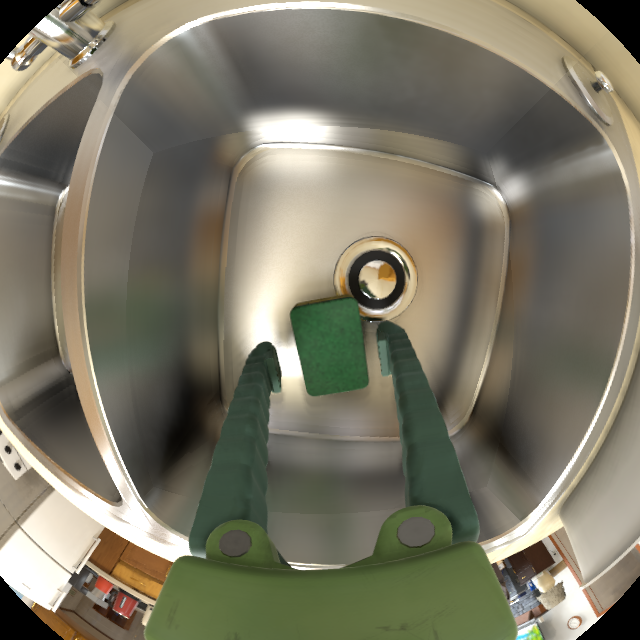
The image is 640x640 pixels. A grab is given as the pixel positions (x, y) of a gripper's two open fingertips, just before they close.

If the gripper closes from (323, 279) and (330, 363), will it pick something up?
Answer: No

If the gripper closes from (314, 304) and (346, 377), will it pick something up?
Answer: No

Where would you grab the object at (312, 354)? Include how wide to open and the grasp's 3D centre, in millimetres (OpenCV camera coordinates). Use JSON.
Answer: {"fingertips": [[290, 349], [371, 335]], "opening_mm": 87, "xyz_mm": [11, 24, 257]}

